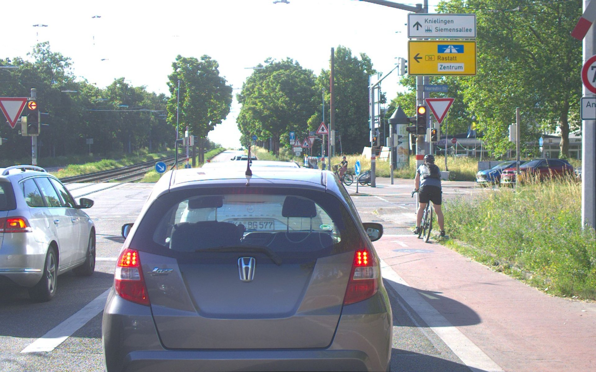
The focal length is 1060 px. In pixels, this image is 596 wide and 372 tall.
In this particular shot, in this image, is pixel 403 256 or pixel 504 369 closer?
pixel 504 369

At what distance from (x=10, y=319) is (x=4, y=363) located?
2316 millimetres

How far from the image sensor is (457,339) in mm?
9536

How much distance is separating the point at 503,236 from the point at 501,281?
105 inches

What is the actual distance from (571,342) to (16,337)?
4.93 m

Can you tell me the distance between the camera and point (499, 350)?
8.97 metres

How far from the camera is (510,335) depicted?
9.80 m

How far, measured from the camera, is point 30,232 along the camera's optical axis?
36.8 feet

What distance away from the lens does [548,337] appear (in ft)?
32.0

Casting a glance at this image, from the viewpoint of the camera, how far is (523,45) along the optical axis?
7426cm

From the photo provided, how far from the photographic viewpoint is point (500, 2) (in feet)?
245

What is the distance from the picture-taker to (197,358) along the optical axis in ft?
18.7

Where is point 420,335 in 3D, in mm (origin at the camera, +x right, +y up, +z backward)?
(1140, -1398, -9753)

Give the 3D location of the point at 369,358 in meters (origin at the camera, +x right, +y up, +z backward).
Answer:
(0.40, -0.95, -5.76)

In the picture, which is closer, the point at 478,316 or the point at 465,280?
the point at 478,316

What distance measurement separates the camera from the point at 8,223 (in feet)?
36.1

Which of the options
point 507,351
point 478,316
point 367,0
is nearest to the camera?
point 507,351

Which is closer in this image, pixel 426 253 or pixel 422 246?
pixel 426 253

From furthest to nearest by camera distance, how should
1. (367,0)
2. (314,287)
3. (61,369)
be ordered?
(367,0) → (61,369) → (314,287)

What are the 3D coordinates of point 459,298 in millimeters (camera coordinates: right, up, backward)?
(1930, -1358, -12522)

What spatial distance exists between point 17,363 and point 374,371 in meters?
3.47

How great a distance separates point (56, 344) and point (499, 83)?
70880 mm

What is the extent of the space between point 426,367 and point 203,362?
9.93ft
